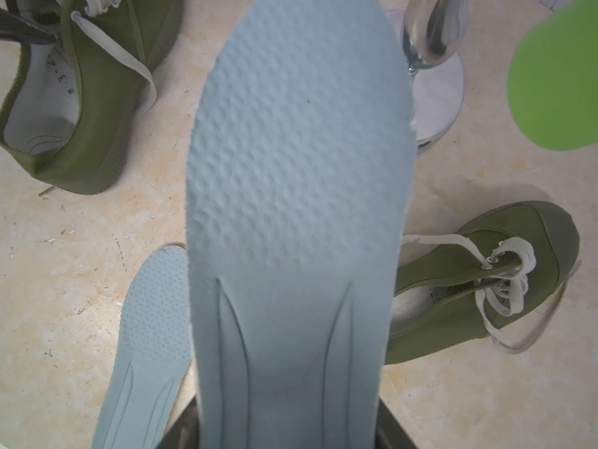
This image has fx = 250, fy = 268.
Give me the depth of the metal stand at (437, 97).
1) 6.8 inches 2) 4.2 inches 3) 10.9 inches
3)
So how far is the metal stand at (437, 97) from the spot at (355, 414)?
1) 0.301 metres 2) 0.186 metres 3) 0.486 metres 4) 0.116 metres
1)
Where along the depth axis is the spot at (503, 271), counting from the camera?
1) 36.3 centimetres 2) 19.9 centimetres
2)
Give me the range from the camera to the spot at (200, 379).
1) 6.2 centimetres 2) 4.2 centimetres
1)
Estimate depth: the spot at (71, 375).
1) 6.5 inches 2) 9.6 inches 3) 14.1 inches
2)
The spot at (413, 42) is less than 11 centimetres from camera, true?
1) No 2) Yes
1)
